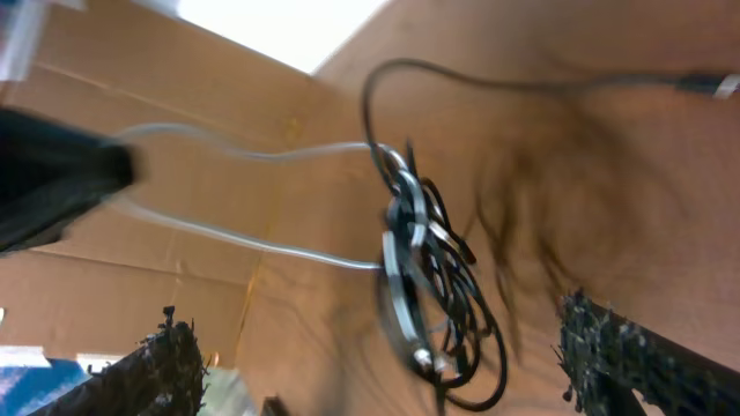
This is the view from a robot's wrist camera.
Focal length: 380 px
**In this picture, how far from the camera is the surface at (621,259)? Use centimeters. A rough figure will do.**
That's 22 cm.

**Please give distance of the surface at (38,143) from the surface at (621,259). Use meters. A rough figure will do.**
Roughly 0.29 m in a straight line.

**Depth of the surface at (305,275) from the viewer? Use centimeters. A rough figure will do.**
Depth: 66 cm.

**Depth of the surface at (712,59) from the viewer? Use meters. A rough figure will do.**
The surface at (712,59) sits about 0.21 m away.

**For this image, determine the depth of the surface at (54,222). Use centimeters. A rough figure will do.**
15 cm or so.

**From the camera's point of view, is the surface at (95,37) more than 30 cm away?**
Yes.

